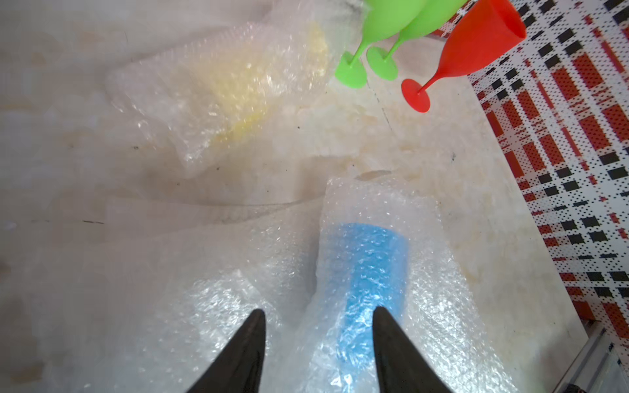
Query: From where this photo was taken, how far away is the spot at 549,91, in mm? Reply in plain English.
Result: 502 mm, roughly.
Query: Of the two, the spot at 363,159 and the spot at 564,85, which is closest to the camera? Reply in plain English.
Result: The spot at 363,159 is closer to the camera.
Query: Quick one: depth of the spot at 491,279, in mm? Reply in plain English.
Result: It's about 379 mm away.
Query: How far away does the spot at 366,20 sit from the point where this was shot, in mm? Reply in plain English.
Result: 297 mm.
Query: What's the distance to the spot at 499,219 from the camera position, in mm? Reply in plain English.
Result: It's roughly 441 mm from the lens.
